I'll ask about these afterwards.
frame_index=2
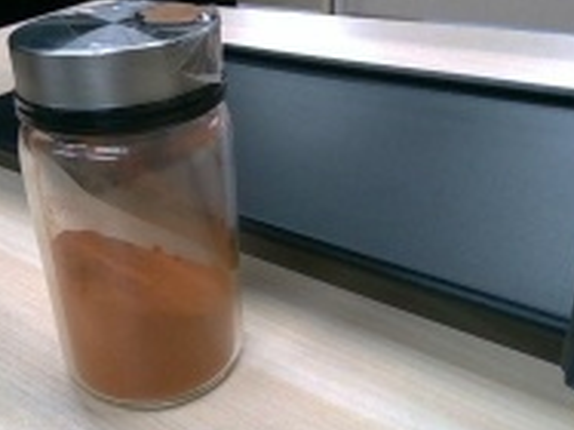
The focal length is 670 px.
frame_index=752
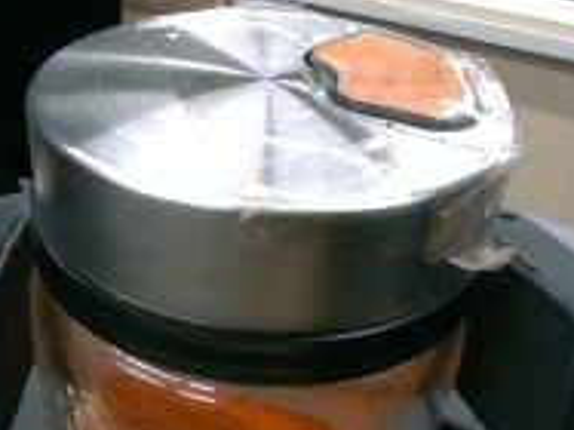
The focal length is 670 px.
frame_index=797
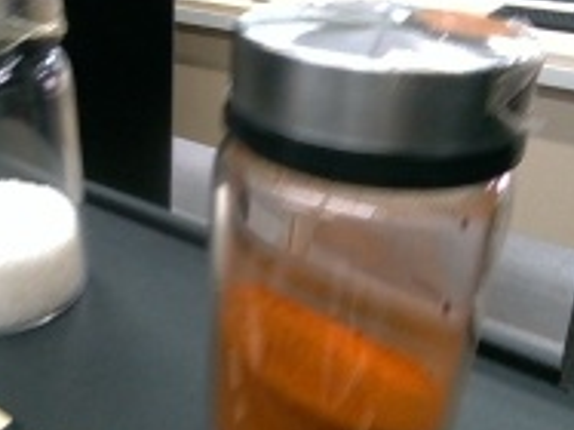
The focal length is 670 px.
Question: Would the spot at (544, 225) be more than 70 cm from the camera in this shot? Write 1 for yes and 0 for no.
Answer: 1

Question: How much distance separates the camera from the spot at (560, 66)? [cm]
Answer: 142.6 cm.

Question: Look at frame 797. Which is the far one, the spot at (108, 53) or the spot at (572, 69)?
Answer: The spot at (572, 69).

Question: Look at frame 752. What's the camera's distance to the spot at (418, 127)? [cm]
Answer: 7.6 cm.

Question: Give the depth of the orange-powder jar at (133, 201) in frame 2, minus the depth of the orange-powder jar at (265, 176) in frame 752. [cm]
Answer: 11.9 cm.

